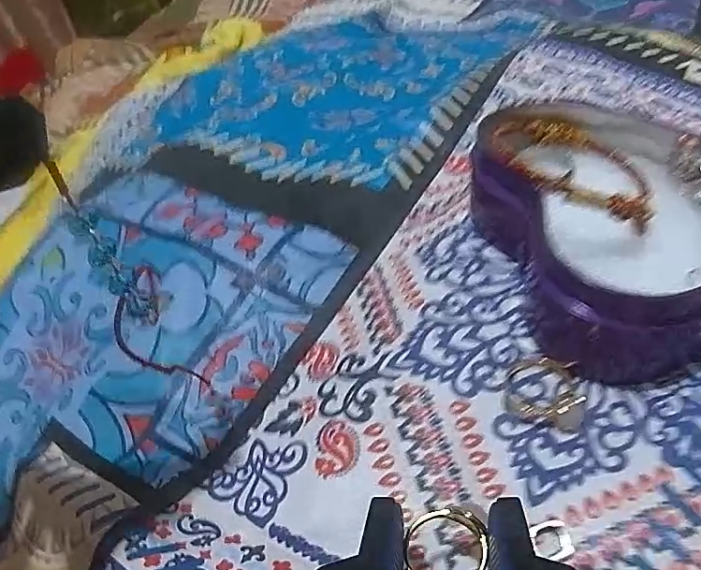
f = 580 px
- the surface at (309, 263) z distance from camera: 21.1 centimetres.
- the surface at (83, 358) z distance from camera: 20.5 centimetres.
- the surface at (431, 315) z distance from camera: 17.6 centimetres.
